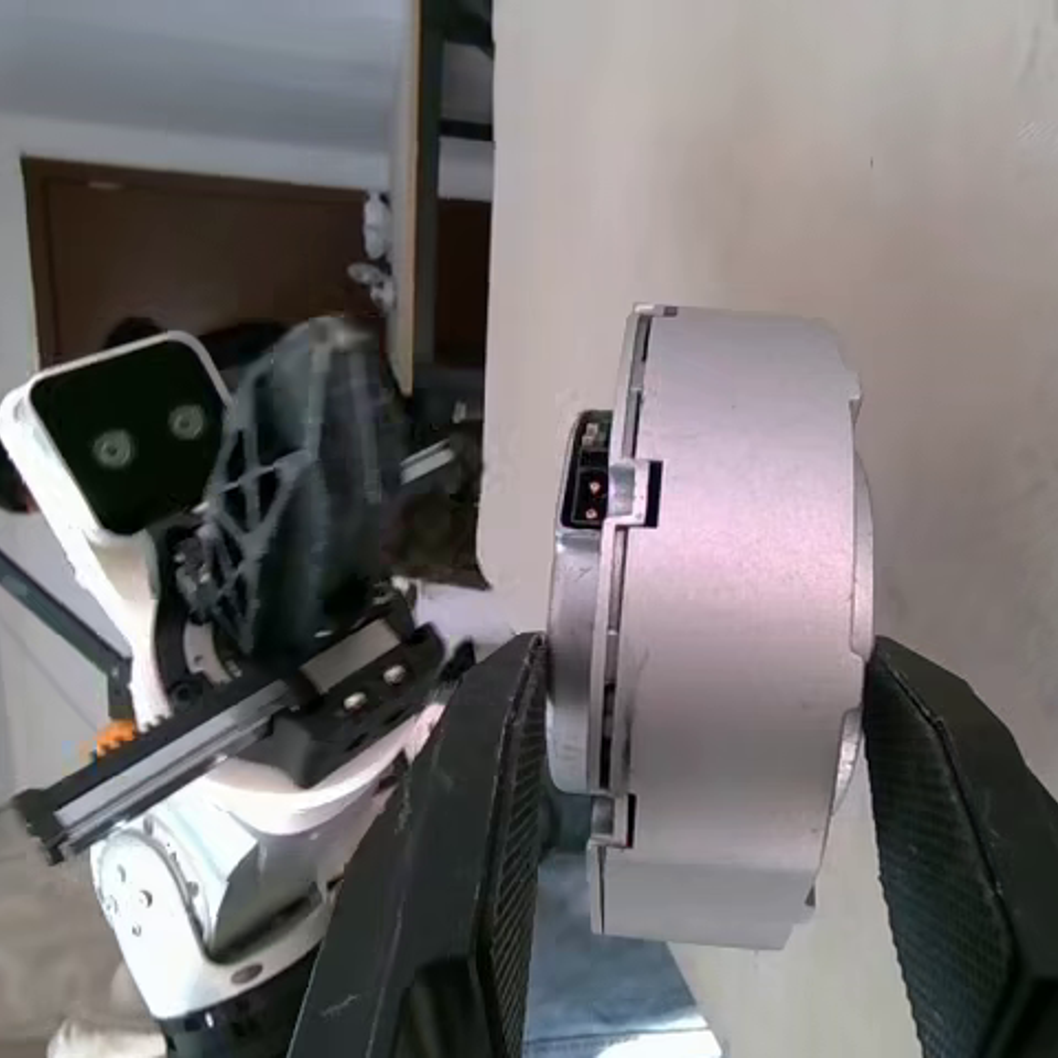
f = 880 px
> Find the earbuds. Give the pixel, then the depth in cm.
I can't see the earbuds here.
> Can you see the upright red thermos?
nope
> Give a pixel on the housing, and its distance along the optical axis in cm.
x=735, y=620, 8.5 centimetres
